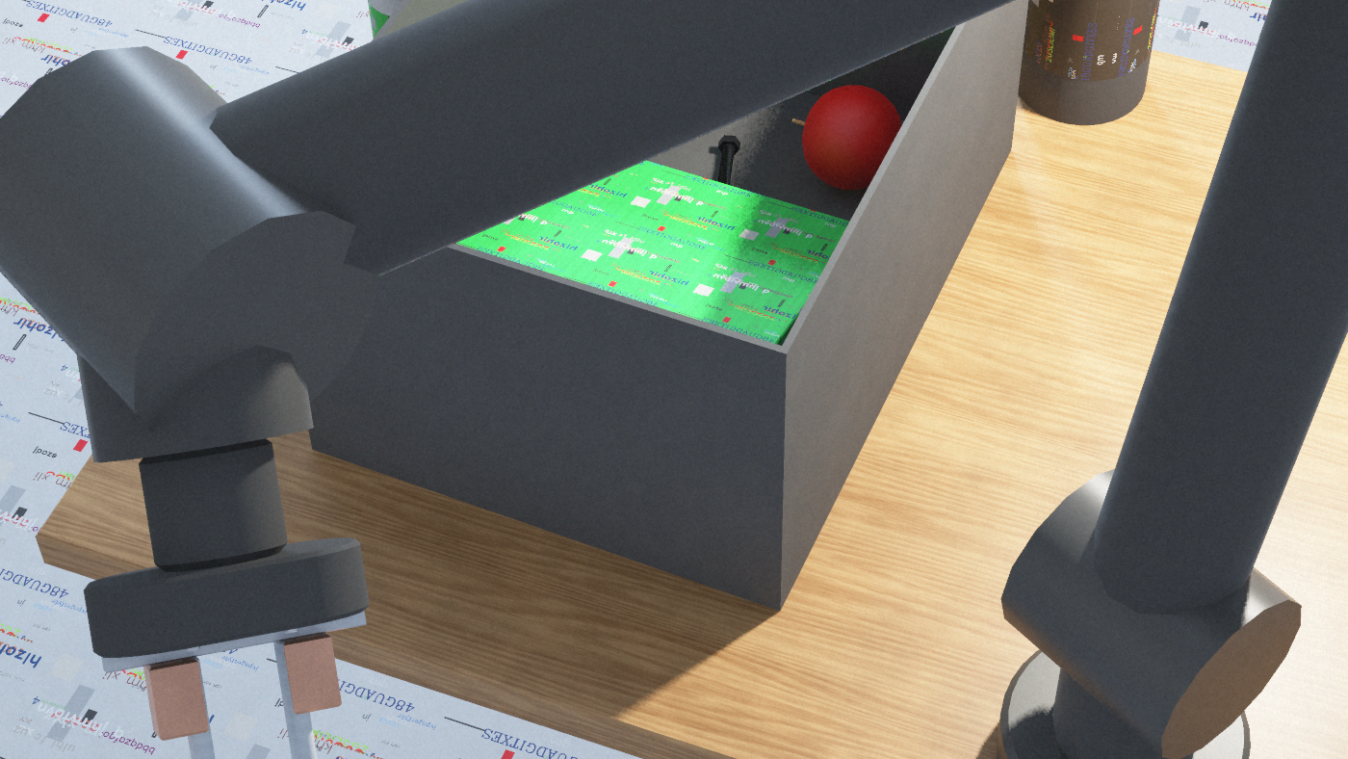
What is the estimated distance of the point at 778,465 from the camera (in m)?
1.341

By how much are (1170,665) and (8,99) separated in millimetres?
1820

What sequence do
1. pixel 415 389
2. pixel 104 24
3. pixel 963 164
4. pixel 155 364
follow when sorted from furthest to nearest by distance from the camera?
pixel 104 24 → pixel 963 164 → pixel 415 389 → pixel 155 364

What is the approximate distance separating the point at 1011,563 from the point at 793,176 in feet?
1.083

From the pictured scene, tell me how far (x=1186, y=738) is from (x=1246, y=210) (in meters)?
0.305

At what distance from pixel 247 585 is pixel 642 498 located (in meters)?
0.556

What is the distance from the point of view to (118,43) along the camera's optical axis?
2.761m

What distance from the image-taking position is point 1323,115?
1.017 m

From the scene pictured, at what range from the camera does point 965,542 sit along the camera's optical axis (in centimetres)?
146.8

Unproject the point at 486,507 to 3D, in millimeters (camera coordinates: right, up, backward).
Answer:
(-109, -74, -1488)

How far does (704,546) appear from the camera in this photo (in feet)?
4.672

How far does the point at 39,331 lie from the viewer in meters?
2.492

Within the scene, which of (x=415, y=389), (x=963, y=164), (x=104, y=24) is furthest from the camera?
(x=104, y=24)

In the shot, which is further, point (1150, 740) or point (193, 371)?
point (1150, 740)

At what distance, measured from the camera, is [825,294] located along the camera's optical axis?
131.1 centimetres

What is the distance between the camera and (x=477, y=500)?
148.7cm

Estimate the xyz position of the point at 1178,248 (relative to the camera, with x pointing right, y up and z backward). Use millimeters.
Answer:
(318, 83, -1615)

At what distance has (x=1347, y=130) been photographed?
3.342ft

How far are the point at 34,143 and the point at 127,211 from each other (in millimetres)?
51

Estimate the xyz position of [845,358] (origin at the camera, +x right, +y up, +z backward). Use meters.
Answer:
(0.094, 0.011, -1.401)

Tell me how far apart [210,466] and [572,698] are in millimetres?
556

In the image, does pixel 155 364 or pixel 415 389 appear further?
pixel 415 389

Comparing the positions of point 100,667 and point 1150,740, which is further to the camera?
point 100,667
